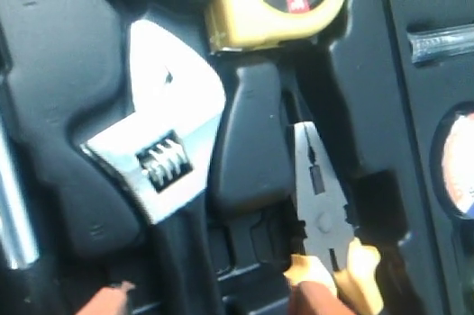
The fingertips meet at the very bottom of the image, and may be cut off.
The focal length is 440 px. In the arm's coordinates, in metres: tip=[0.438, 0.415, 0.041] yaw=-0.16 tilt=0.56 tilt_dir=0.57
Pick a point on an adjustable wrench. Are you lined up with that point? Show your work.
Adjustable wrench: pixel (157, 150)
Spot straight below the gripper: (185, 296)
Error right in the picture ~ -0.010 m
Error up in the picture ~ 0.046 m
Picture right, in the arm's axes = (cos(yaw), sin(yaw)) = (cos(-0.16), sin(-0.16)) = (0.987, -0.159)
Picture up, in the arm's axes = (-sin(yaw), cos(yaw)) = (0.159, 0.987)
Move = error right * picture right + error up * picture up = -0.010 * (0.987, -0.159) + 0.046 * (0.159, 0.987) = (-0.003, 0.047) m
Goal = tip + move = (0.438, 0.415) + (-0.003, 0.047) = (0.435, 0.462) m
Distance to move = sqrt((-0.003)**2 + 0.047**2) = 0.047 m
Lined up (within 0.02 m)? 0.047 >= 0.02, so no
